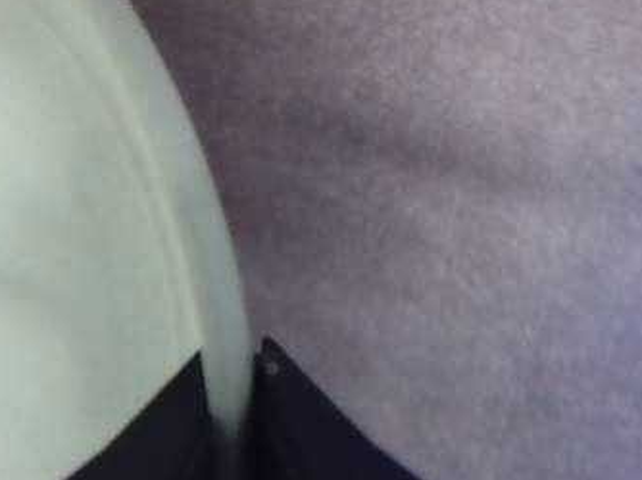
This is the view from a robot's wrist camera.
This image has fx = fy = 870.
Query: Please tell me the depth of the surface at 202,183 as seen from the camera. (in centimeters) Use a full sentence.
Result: Along the camera's viewing axis, the surface at 202,183 is 10.7 cm out.
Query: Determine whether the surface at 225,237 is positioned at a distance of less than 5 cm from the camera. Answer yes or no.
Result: no
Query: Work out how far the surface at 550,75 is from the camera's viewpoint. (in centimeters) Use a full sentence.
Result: From the viewpoint of this photo, the surface at 550,75 is 21.6 cm away.
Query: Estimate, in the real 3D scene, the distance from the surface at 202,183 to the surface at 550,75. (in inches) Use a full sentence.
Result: The estimated distance from the surface at 550,75 to the surface at 202,183 is 5.3 in.
